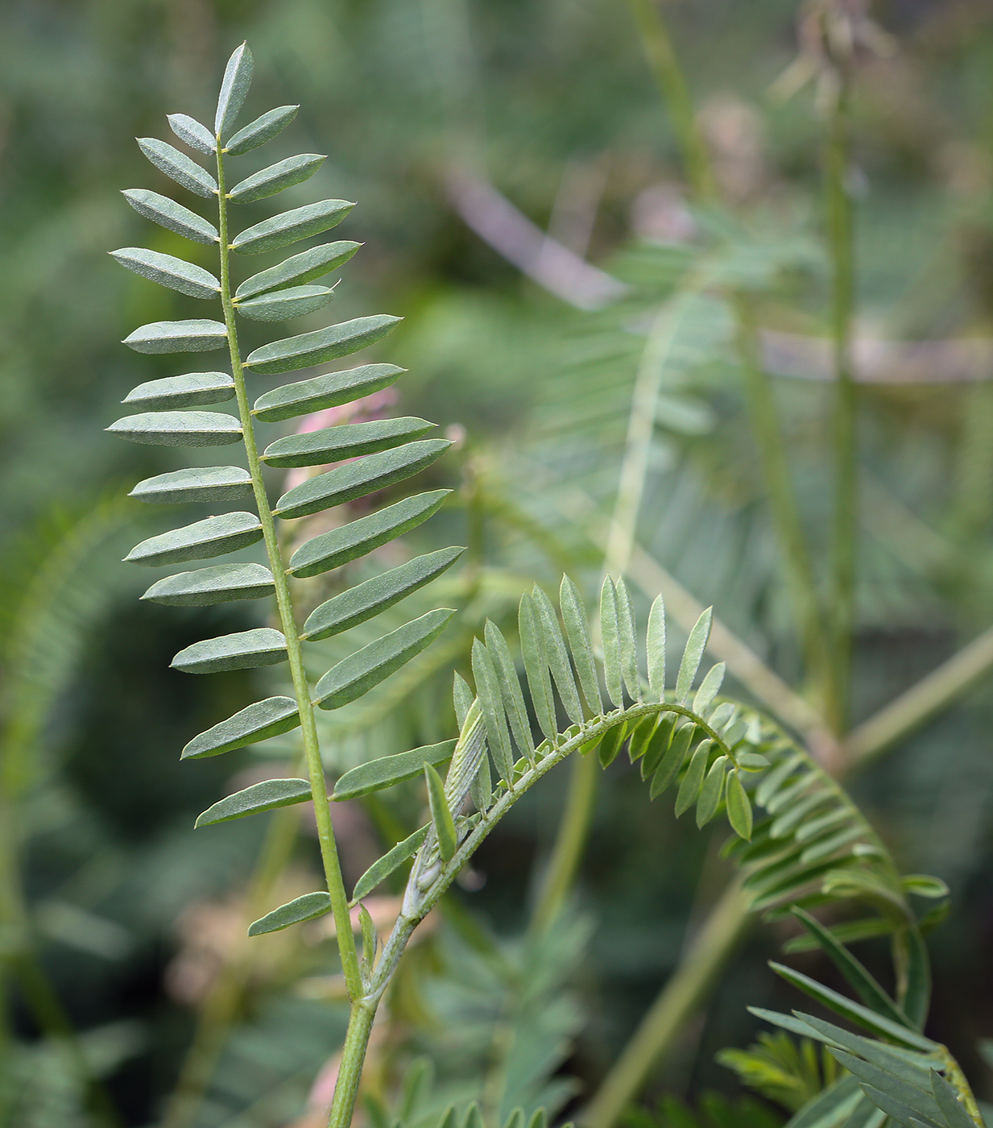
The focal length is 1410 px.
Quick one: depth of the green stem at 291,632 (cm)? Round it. about 18 cm
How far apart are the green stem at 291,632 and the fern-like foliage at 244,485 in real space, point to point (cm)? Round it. about 2 cm
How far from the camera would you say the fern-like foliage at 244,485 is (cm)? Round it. about 18 cm
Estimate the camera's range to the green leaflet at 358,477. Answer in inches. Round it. about 7 in
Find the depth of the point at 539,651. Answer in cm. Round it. about 18 cm
